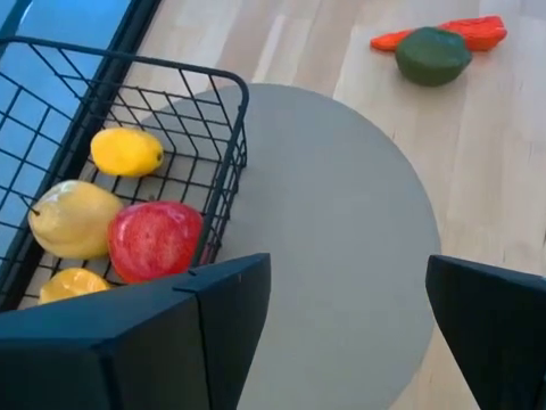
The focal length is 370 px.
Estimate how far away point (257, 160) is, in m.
0.394
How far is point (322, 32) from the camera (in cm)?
43.9
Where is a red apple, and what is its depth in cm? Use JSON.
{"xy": [154, 229], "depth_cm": 30.4}
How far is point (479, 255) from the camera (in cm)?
35.5
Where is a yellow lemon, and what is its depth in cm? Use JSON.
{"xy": [126, 149], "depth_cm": 35.0}
